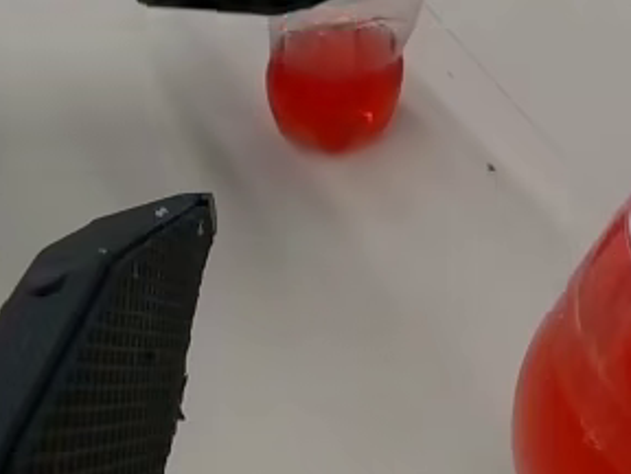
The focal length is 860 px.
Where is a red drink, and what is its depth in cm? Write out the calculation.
Location: (331, 75)
Edges: (268, 88), (399, 88)
Span in pixels = 399 − 268 = 131 px
Actual span ≈ 5.8 cm
Depth = focal length × actual span / span in pixels = 860 × 5.8 / 131 = 38.1 cm
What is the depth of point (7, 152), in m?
0.367
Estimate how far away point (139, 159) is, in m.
0.377
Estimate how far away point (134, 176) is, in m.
0.369
